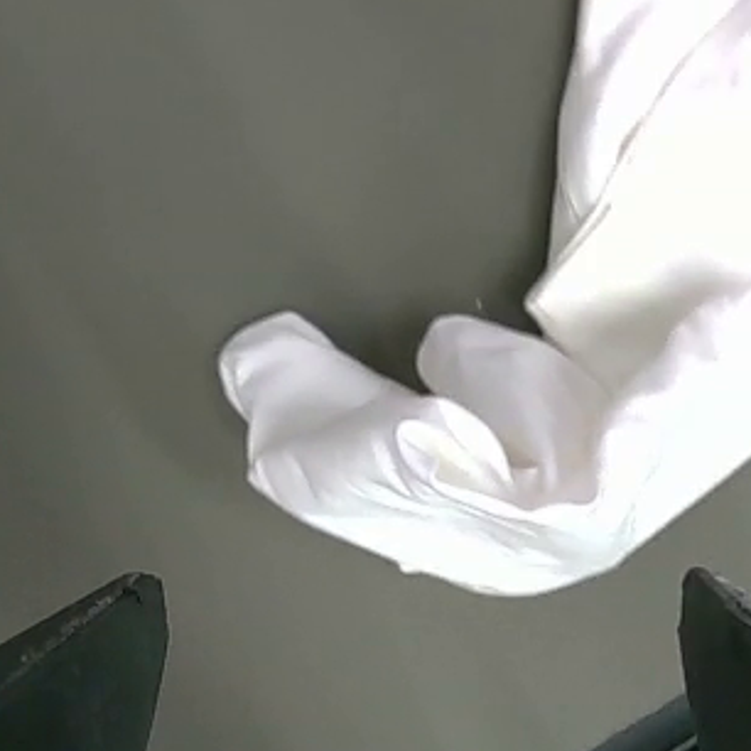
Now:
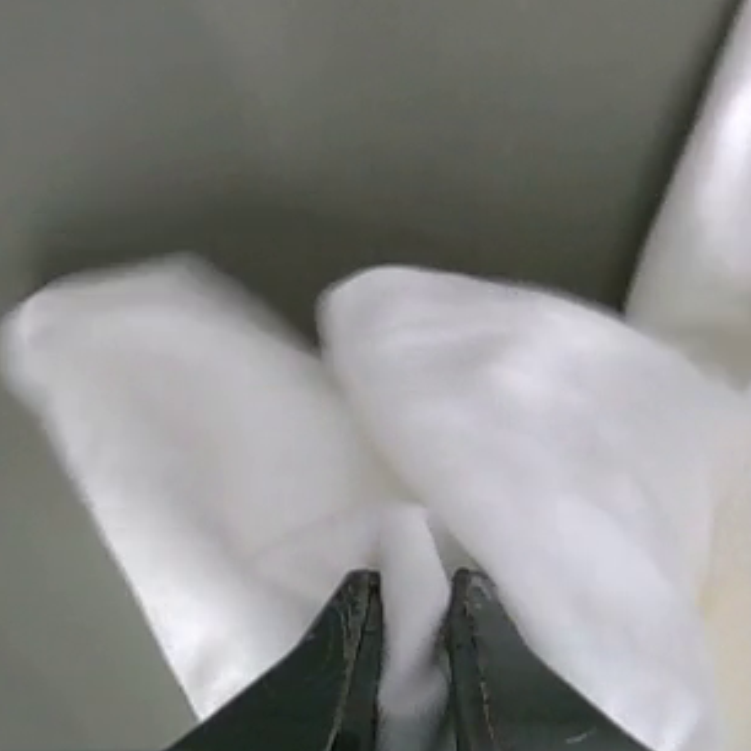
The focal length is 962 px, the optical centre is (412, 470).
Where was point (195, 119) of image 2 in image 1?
[244, 171]
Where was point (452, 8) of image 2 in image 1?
[377, 105]
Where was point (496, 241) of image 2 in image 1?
[429, 238]
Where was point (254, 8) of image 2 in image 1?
[271, 112]
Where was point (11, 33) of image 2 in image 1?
[151, 131]
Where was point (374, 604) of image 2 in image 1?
on the gripper
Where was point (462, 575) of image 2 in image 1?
moved
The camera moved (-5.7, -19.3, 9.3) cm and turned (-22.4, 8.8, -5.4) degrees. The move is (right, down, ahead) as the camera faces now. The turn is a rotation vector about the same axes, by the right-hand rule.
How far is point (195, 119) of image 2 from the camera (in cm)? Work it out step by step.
Match in image 1: (244, 171)
Lens distortion: small
With the camera's turn undone = (244, 171) rotated by (22.4, -8.8, 5.4) degrees = (80, -385)
Parallax in y = -385 - 119 = -504 px
Pixels from centre = -385 - 470 = -855 px
Depth = (focal length · move down - pixels from centre · move ahead) / parallax = (962 · (-19.3) - (-855) · 9.3) / (-504) = (-18566.6 - (-7951.5)) / (-504) = -10615.1 / (-504) = 21.1 cm
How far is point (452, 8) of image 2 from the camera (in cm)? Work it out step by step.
Match in image 1: (377, 105)
Lens distortion: small
With the camera's turn undone = (377, 105) rotated by (22.4, -8.8, 5.4) degrees = (260, -456)
Parallax in y = -456 - 8 = -464 px
Pixels from centre = -456 - 470 = -926 px
Depth = (focal length · move down - pixels from centre · move ahead) / parallax = (962 · (-19.3) - (-926) · 9.3) / (-464) = (-18566.6 - (-8611.8)) / (-464) = -9954.8 / (-464) = 21.5 cm
